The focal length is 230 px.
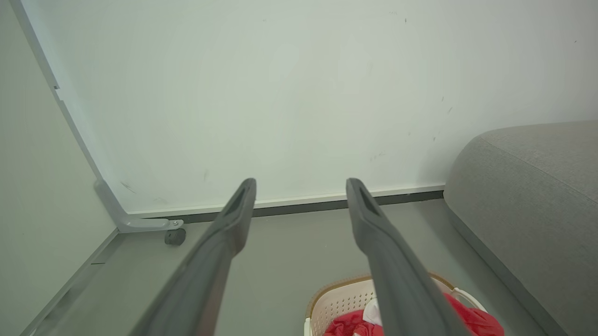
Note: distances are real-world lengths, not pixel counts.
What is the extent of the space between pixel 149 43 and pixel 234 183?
0.429m

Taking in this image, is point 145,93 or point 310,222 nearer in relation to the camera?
point 145,93

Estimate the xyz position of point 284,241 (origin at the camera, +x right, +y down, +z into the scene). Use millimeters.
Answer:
(-51, 206, 709)

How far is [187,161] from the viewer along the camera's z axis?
26.73 inches

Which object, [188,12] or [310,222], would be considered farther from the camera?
[310,222]

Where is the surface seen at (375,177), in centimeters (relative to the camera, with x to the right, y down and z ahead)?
(25.5, 0.2, 76.7)

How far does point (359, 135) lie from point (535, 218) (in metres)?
0.441

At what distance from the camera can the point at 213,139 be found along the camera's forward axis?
65.3 cm

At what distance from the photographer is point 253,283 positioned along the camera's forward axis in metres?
0.591

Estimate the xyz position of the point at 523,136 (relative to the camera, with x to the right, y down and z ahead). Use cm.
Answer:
(52.4, -9.4, 50.6)

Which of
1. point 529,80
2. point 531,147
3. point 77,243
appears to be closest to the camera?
point 531,147

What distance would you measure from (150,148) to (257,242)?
0.426 metres

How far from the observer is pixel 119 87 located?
56.3cm

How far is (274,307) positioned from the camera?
0.536 metres

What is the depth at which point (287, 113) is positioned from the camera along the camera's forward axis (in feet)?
2.089

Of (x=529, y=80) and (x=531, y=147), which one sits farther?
(x=529, y=80)

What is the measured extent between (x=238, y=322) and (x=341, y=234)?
38.1 centimetres

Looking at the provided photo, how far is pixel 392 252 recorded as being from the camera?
0.240 feet

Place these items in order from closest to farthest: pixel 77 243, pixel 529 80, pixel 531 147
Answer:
pixel 531 147
pixel 77 243
pixel 529 80

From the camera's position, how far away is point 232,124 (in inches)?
25.14

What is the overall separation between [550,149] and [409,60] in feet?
1.237

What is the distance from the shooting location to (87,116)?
0.585m

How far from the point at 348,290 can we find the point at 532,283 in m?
0.369
